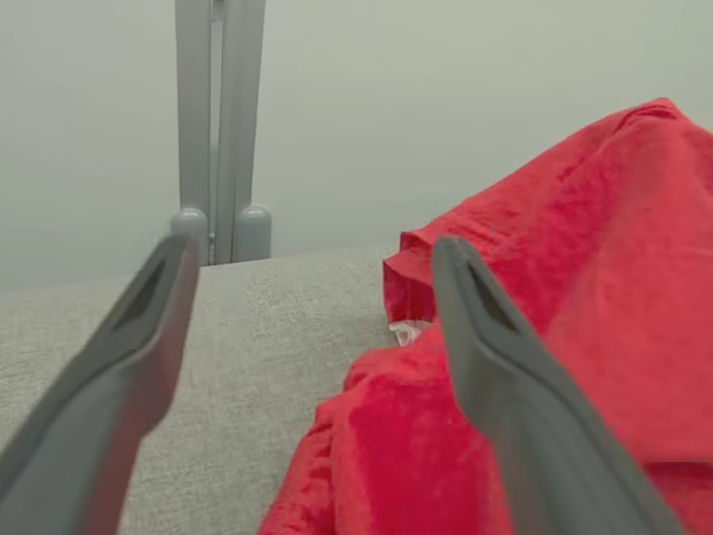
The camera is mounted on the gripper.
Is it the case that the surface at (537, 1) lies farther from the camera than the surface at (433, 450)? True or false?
true
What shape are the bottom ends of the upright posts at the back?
Rounded, like short knobs
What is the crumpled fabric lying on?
The fabric is lying on a flat grey surface.
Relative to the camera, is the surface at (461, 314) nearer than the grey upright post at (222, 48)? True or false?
true
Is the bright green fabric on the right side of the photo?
There is fabric on the right, but it is red rather than green.
